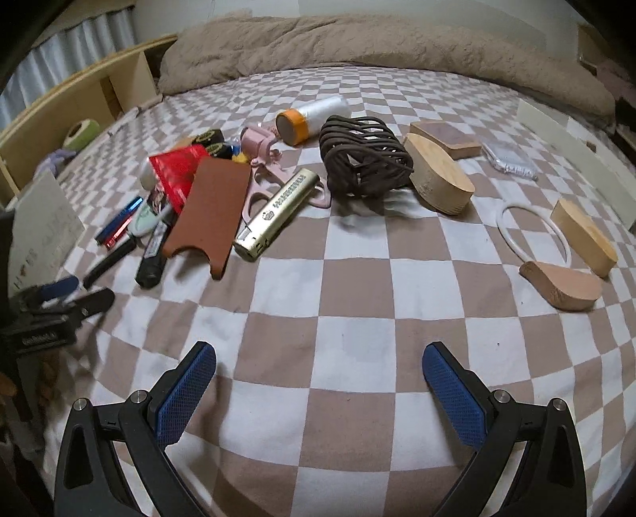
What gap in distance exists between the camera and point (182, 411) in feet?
0.232

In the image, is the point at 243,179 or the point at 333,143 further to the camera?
the point at 243,179

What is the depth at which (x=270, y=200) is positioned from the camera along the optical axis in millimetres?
167

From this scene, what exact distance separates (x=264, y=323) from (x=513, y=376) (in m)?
0.138

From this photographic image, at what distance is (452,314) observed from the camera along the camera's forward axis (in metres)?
0.116

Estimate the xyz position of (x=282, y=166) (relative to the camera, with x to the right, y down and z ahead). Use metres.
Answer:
(-0.036, -0.104, 0.219)

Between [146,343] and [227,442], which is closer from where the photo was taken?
[227,442]

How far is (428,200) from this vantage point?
15.8 centimetres

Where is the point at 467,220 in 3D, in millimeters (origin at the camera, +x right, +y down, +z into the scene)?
(108, -39, 154)

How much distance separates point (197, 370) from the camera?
0.289 ft

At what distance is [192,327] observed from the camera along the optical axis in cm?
13.0

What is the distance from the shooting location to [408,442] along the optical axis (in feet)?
0.275

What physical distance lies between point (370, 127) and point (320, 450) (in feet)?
0.704

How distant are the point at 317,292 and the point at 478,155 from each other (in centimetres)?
25.0

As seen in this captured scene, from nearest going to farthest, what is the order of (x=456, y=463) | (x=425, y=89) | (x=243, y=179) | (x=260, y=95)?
(x=456, y=463)
(x=243, y=179)
(x=425, y=89)
(x=260, y=95)

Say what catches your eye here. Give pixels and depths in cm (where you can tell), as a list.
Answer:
- beige duvet [358,44]
- clear case [509,159]
- brown sleeve [211,215]: 16.0 cm
- wooden shelf [72,107]
- coiled brown cord [364,157]
- gold lighter [278,213]: 16.2 cm

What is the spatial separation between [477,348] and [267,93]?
0.558 meters

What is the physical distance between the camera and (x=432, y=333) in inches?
4.41
